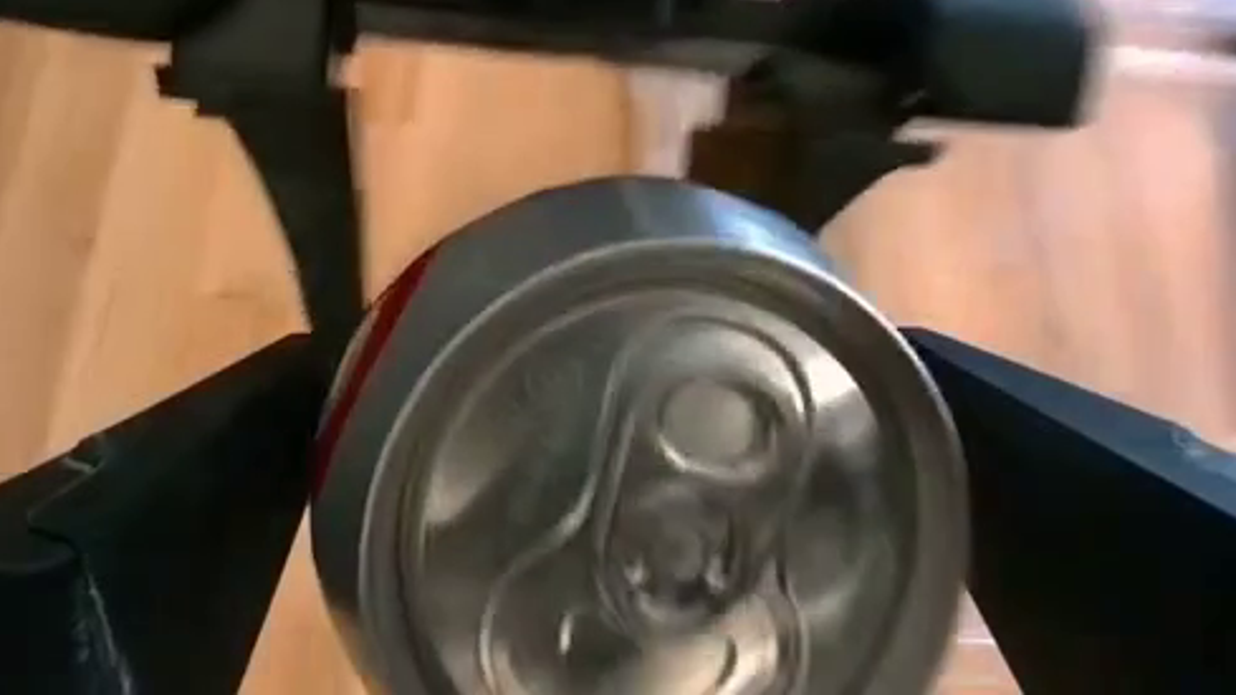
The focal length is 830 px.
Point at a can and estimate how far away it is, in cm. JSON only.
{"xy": [640, 506], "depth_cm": 8.1}
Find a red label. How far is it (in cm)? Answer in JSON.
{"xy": [382, 324], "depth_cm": 8.7}
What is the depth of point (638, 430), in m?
0.081
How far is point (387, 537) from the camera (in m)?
0.079
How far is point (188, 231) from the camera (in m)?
0.368
